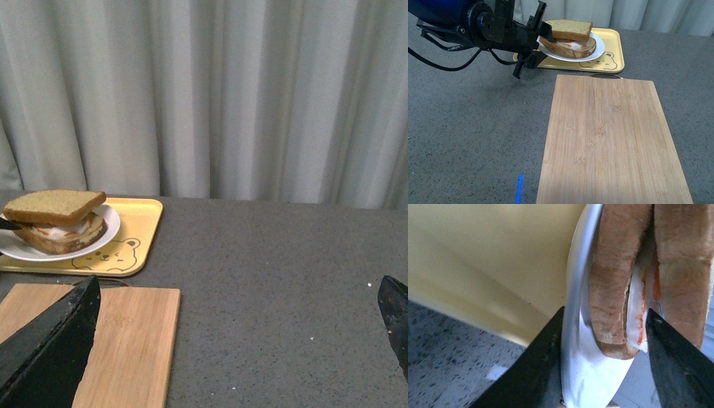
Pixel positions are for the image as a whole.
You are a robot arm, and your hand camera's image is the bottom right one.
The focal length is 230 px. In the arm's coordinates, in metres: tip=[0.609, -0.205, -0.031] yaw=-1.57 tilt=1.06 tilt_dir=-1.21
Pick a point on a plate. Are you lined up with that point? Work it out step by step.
Plate: at (582, 263)
Going straight down, the gripper lands at: (597, 320)
Gap right in the image ≈ -0.023 m
Gap up in the image ≈ 0.029 m
Image right, in the arm's axes = (cos(yaw), sin(yaw)) = (cos(-1.57), sin(-1.57)) = (0.001, -1.000)
Image up, in the arm's axes = (-sin(yaw), cos(yaw)) = (1.000, 0.001)
Move = gap right × image right + gap up × image up = -0.023 × (0.001, -1.000) + 0.029 × (1.000, 0.001) = (0.029, 0.023) m
Target = tip + move = (0.609, -0.205) + (0.029, 0.023) = (0.638, -0.182) m
Distance to move = √(0.029² + 0.023²) = 0.037 m
Lined up (within 0.02 m)? 0.037 ≥ 0.02, so no
